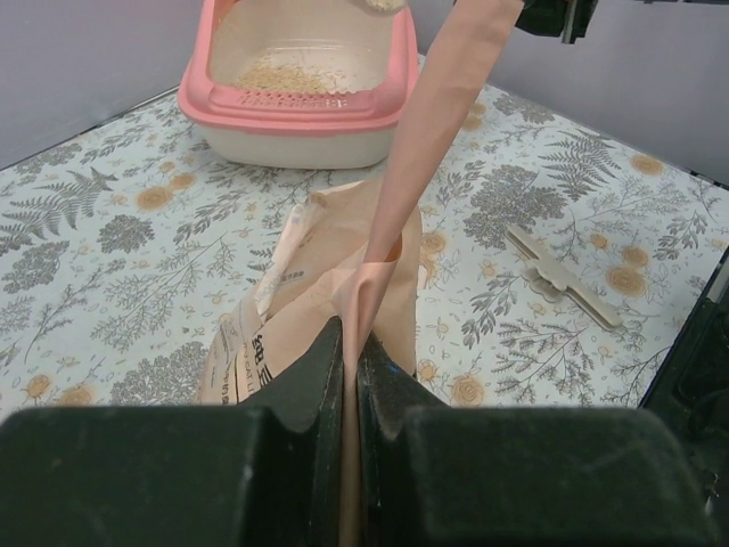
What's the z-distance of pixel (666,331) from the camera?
42.5 cm
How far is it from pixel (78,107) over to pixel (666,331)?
76.5 cm
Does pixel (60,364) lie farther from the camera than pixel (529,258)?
no
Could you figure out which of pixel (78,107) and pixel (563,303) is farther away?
pixel (78,107)
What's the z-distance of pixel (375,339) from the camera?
12.1 cm
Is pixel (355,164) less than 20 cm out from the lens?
no
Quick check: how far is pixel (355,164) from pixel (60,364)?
37.1 cm
